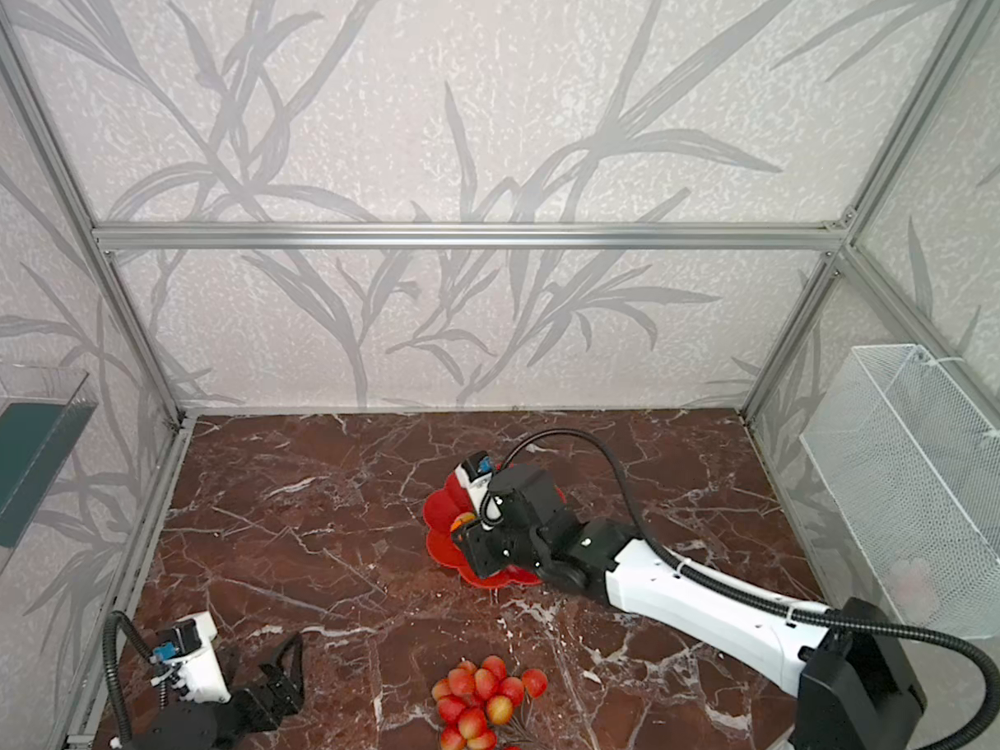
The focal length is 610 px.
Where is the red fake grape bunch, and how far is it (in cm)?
(474, 699), 83.1 cm
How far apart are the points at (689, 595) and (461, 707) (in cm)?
40.7
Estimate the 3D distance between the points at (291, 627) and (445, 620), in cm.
24.0
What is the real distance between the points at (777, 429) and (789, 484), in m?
0.117
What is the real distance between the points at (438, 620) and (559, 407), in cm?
52.4
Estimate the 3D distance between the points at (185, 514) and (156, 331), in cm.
34.2
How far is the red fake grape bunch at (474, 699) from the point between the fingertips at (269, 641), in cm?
29.7
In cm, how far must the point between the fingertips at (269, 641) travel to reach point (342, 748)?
22.5
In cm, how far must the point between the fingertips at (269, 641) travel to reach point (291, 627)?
23.6
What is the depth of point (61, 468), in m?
0.731
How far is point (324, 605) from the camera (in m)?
0.966
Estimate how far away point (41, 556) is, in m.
0.877
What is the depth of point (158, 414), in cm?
123.1
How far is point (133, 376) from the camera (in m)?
1.133
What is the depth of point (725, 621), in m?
0.504
